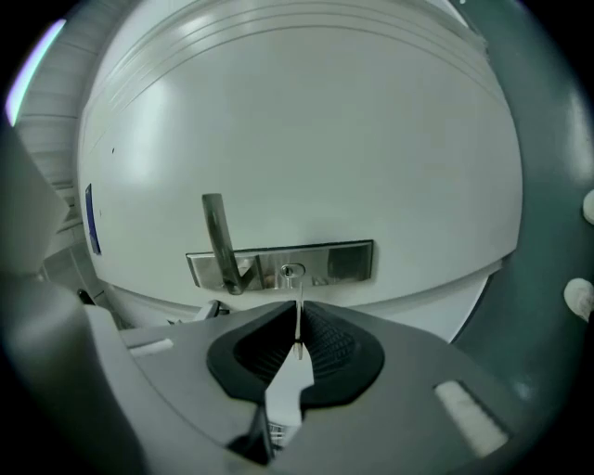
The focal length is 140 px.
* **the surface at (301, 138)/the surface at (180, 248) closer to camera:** the surface at (301, 138)
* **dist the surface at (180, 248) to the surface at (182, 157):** 16.2cm
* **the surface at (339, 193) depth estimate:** 18.6cm
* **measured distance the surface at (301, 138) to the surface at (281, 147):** 2.8cm
